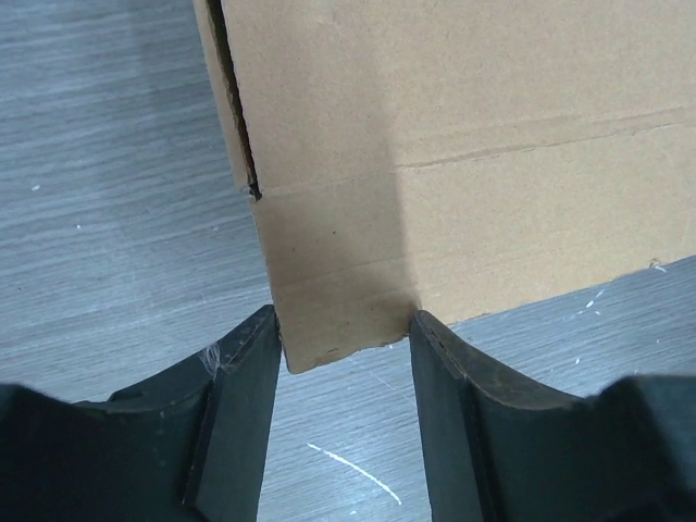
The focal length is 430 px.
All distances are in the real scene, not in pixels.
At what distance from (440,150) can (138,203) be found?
134 millimetres

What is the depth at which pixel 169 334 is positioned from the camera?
207mm

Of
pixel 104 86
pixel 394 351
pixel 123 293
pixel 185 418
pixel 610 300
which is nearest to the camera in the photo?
pixel 185 418

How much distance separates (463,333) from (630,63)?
15.0 cm

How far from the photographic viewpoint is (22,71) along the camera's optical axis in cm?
16.7

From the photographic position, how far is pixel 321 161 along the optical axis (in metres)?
0.13

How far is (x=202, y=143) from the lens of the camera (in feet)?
0.62

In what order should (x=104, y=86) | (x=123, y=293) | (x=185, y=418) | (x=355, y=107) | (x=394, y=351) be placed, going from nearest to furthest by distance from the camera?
(x=185, y=418) < (x=355, y=107) < (x=104, y=86) < (x=123, y=293) < (x=394, y=351)

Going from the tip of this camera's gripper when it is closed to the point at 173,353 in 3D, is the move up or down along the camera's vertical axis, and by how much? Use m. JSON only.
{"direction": "down", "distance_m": 0.028}

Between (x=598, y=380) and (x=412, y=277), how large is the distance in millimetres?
205

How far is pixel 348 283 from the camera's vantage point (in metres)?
0.14

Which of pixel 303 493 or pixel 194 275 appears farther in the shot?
pixel 303 493

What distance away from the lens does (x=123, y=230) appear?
0.19 m

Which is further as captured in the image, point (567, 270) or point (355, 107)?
point (567, 270)

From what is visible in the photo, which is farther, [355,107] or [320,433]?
[320,433]

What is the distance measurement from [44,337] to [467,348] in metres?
0.19

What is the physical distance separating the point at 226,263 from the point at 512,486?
168 mm

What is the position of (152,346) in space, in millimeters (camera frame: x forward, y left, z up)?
(206, 95, -41)

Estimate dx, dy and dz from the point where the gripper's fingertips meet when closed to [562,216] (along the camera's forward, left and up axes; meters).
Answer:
(0.005, -0.080, 0.034)

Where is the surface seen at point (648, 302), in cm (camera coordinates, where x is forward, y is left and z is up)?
(26.8, -19.1, -2.5)

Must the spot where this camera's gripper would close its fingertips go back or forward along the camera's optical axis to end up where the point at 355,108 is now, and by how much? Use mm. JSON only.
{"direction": "back", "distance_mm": 25}

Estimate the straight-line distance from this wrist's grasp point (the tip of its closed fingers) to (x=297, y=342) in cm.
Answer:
1.9

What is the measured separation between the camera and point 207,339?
0.21 meters

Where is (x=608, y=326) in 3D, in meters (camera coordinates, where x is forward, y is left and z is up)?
(0.266, -0.164, -0.040)

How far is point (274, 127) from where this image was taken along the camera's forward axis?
0.12 metres

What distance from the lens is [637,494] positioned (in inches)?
1.47

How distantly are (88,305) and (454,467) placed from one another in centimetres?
18.0
